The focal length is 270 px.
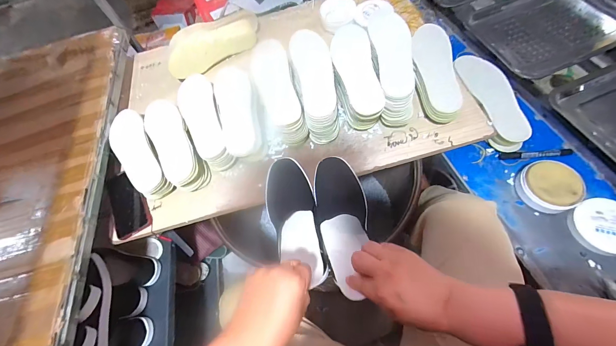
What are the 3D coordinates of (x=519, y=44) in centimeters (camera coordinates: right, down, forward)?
(56.4, -34.2, 72.4)

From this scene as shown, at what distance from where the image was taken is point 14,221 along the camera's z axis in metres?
0.560

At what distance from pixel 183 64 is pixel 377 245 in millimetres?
685

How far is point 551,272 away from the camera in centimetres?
50.0

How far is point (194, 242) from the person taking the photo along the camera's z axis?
3.379 ft

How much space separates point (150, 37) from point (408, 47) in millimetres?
1595

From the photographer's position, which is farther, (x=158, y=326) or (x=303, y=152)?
(x=158, y=326)

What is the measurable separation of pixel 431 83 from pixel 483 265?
0.386 meters

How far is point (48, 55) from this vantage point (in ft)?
2.610

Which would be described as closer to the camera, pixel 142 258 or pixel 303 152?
pixel 303 152

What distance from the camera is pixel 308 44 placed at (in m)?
0.620

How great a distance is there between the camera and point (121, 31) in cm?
81.5

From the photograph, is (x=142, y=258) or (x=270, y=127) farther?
(x=142, y=258)

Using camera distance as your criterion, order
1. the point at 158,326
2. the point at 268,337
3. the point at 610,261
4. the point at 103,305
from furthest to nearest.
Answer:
the point at 158,326 → the point at 103,305 → the point at 610,261 → the point at 268,337

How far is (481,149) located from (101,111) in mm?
915

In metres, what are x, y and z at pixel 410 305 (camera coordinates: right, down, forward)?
(0.111, 0.143, 0.293)

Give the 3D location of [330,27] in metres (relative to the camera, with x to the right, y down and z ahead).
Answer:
(0.061, -0.405, 0.752)

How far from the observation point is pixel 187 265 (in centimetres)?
99.9

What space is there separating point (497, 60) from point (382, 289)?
716 mm

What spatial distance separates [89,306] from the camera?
0.562 meters

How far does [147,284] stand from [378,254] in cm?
68.9

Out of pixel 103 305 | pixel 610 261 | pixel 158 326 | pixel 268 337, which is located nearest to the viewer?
pixel 268 337

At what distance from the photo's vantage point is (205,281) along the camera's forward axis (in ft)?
3.441
